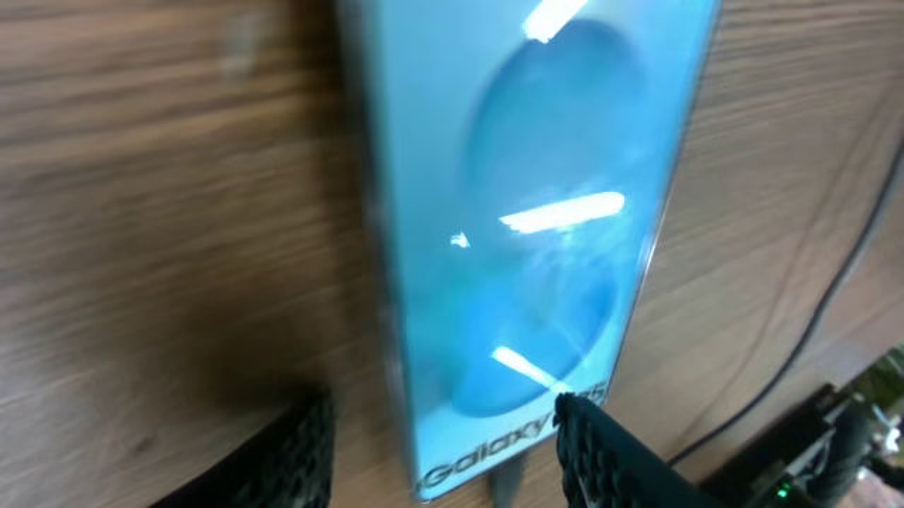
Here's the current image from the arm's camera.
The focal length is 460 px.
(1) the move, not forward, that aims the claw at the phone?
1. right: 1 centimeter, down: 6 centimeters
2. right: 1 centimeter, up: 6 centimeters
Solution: 2
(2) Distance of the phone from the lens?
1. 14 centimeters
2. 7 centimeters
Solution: 2
